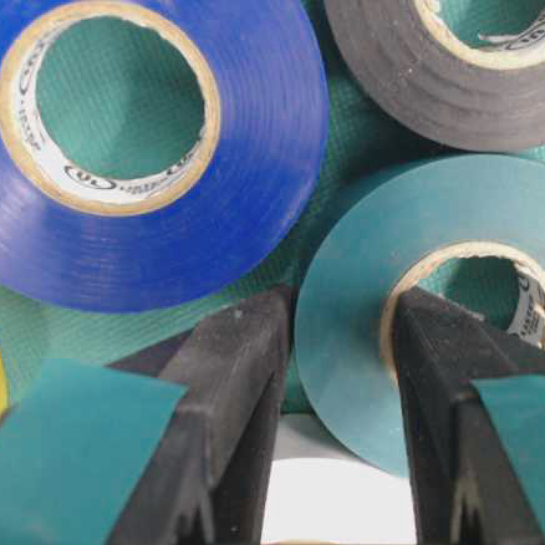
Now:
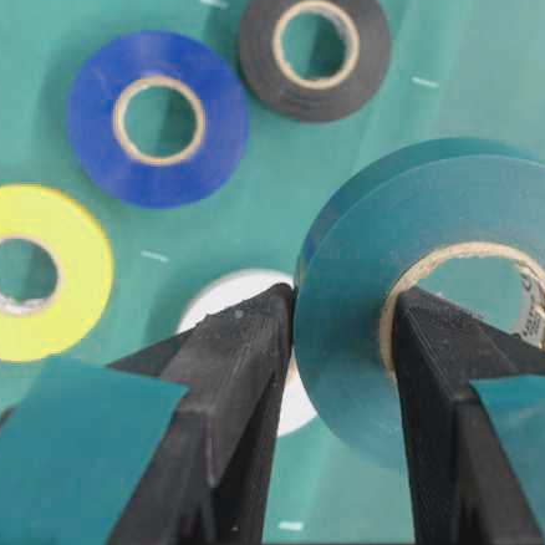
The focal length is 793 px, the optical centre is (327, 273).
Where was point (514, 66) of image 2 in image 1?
out of view
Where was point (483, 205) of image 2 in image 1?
moved
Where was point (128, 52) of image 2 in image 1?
out of view
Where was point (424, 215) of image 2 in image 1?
moved
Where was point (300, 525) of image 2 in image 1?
out of view
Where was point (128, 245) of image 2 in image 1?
[41, 352]
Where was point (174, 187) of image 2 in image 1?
[138, 265]
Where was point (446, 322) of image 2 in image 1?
on the gripper
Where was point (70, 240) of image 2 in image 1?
out of view
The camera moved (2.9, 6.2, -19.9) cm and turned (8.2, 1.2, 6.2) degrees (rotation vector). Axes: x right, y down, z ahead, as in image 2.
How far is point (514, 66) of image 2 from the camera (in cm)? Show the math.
Same point in image 1: out of view, so can't triangulate
Depth ≈ 39.3 cm
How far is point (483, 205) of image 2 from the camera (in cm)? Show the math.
Same point in image 1: it moved, so can't triangulate
Depth ≈ 14.4 cm
